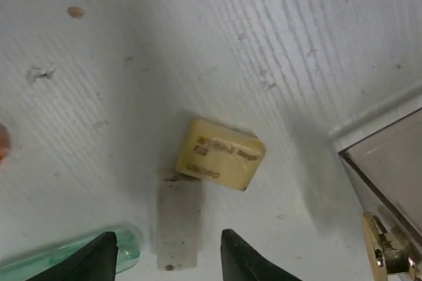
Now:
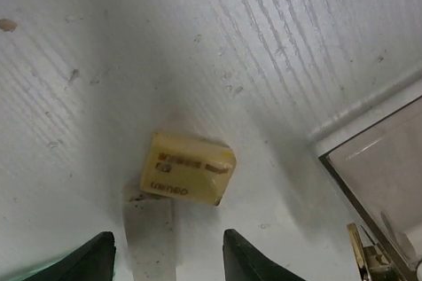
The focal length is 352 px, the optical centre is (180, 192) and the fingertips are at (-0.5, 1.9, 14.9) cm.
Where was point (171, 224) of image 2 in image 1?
[199, 206]
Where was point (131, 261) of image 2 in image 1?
[157, 242]
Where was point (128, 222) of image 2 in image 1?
[161, 201]
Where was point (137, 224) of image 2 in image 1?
[169, 204]
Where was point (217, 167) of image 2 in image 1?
[248, 154]
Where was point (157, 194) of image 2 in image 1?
[191, 176]
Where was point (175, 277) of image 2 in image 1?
[196, 261]
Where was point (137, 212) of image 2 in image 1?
[171, 192]
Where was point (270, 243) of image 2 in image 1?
[286, 234]
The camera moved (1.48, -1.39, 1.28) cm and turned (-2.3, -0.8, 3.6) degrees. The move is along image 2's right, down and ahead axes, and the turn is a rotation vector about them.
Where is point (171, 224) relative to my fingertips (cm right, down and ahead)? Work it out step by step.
In image 1: (199, 206)
Lens distortion: small
Without the rotation = (199, 206) rotated by (2.3, 0.8, -3.6) degrees = (204, 191)
Shift in x = 204 - 171 = 33 px
Pixels from centre = 204 - 180 = 24 px
Depth = (focal length * move right - pixels from centre * move ahead) / shift = (352 * 1.48 - 24 * 1.28) / 33 = (520.96 - 30.72) / 33 = 490.24 / 33 = 14.9 cm
Right of the camera = (x - centre x) * depth / focal length = (171 - 180) * 14.9 / 352 = -0.4 cm
Down from the camera = (y - centre y) * depth / focal length = (224 - 192) * 14.9 / 352 = 1.4 cm
Offset = (right, down, depth) - fingertips = (-0.4, 1.4, 14.9) - (-0.5, 1.9, 14.9) = (0.1, -0.5, 0.0) cm
Is that point where the fingertips would close? yes
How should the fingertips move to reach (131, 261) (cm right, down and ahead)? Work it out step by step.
In image 1: (157, 242)
Lens distortion: small
Without the rotation = (157, 242) rotated by (2.3, 0.8, -3.6) degrees = (165, 229)
Shift in x = 165 - 131 = 34 px
Pixels from centre = 165 - 180 = -15 px
Depth = (focal length * move right - pixels from centre * move ahead) / shift = (352 * 1.48 - (-15) * 1.28) / 34 = (520.96 - (-19.2)) / 34 = 540.16 / 34 = 15.9 cm
Right of the camera = (x - centre x) * depth / focal length = (131 - 180) * 15.9 / 352 = -2.2 cm
Down from the camera = (y - centre y) * depth / focal length = (261 - 192) * 15.9 / 352 = 3.1 cm
Offset = (right, down, depth) - fingertips = (-2.2, 3.1, 15.9) - (-0.5, 1.9, 14.9) = (-1.7, 1.2, 1.0) cm
Is that point where the fingertips would close? maybe
